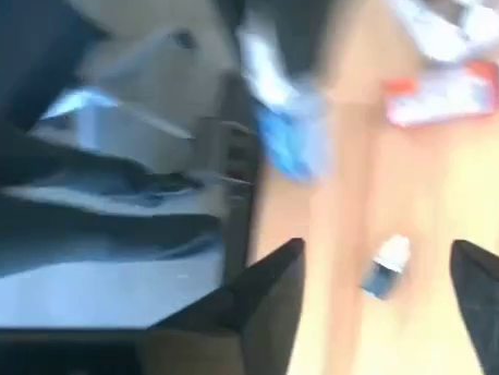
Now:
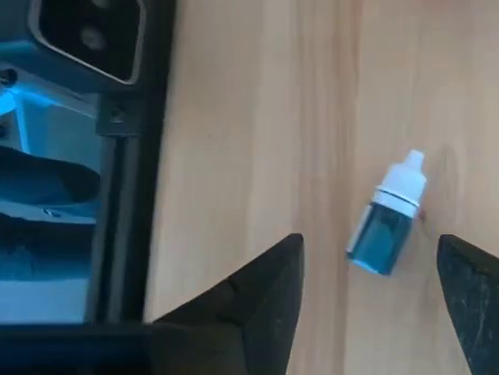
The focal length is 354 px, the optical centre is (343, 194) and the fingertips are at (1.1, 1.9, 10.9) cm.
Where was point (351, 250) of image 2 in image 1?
[364, 286]
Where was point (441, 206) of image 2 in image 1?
[417, 269]
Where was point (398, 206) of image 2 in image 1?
[391, 267]
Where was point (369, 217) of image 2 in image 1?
[374, 269]
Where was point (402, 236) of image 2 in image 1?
[393, 281]
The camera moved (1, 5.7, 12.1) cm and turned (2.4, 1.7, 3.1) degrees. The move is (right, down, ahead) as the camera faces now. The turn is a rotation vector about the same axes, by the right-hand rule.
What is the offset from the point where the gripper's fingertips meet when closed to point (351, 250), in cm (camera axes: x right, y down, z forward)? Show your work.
In image 1: (364, 286)
Lens distortion: small
With the camera's turn undone = (364, 286) rotated by (-2.4, -1.7, -3.1) degrees = (359, 301)
Parallax in y = 301 - 250 = 51 px
Pixels from centre = 301 - 194 = 107 px
Depth = (focal length × move down - pixels from centre × move ahead) / parallax = (354 × 5.7 - 107 × 12.1) / 51 = (2017.8 - 1294.7) / 51 = 723.1 / 51 = 14.2 cm
Right of the camera = (x - centre x) × depth / focal length = (351 - 343) × 14.2 / 354 = 0.3 cm
Down from the camera = (y - centre y) × depth / focal length = (250 - 194) × 14.2 / 354 = 2.2 cm
From the fingertips = (right, down, depth) - fingertips = (0.3, 2.2, 14.2) - (1.1, 1.9, 10.9) = (-0.8, 0.3, 3.3) cm
Would closing now pinch that exact spot? no
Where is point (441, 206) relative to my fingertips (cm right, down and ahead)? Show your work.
In image 1: (417, 269)
Lens distortion: small
With the camera's turn undone = (417, 269) rotated by (-2.4, -1.7, -3.1) degrees = (411, 280)
Parallax in y = 280 - 206 = 74 px
Pixels from centre = 280 - 194 = 86 px
Depth = (focal length × move down - pixels from centre × move ahead) / parallax = (354 × 5.7 - 86 × 12.1) / 74 = (2017.8 - 1040.6) / 74 = 977.2 / 74 = 13.2 cm
Right of the camera = (x - centre x) × depth / focal length = (441 - 343) × 13.2 / 354 = 3.7 cm
Down from the camera = (y - centre y) × depth / focal length = (206 - 194) × 13.2 / 354 = 0.4 cm
From the fingertips = (right, down, depth) - fingertips = (3.7, 0.4, 13.2) - (1.1, 1.9, 10.9) = (2.6, -1.5, 2.3) cm
Would closing now pinch that exact spot? no
